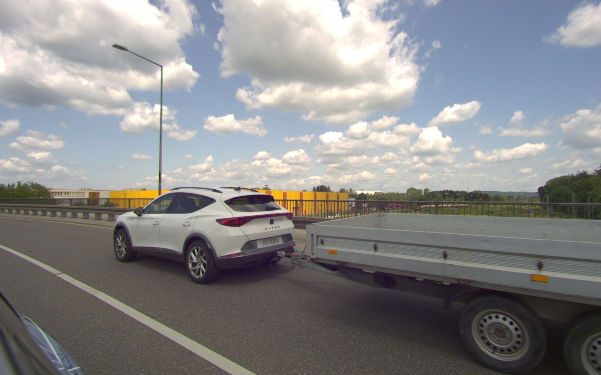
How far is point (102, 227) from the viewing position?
43.5 ft

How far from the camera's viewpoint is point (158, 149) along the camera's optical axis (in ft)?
57.8

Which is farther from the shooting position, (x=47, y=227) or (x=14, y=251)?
(x=47, y=227)

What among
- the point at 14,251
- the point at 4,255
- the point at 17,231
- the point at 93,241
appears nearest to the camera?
the point at 4,255

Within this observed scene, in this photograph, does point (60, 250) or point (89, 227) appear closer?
point (60, 250)

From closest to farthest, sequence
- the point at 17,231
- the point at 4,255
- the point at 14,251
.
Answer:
the point at 4,255, the point at 14,251, the point at 17,231

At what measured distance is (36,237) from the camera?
10477 mm

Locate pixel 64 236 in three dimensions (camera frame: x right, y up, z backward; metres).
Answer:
(-7.91, -1.67, -10.68)

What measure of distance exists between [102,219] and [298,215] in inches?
614

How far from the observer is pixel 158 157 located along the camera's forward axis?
17727 mm

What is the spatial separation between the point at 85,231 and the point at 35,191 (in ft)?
231

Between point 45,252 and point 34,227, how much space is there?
27.1 ft

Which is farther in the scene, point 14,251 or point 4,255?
point 14,251

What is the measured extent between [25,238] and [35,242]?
1.40 metres

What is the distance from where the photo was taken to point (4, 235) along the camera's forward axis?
11204 millimetres

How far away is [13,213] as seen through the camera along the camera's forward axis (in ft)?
77.0

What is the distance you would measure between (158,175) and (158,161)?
2.48ft

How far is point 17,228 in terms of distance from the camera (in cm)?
1332

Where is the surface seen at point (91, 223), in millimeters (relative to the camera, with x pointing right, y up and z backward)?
(-9441, -1665, -14404)

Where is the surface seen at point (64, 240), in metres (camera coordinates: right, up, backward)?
(-7.24, -1.64, -9.77)

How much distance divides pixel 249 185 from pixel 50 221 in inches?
657

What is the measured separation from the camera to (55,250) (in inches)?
316

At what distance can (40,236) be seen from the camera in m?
10.7
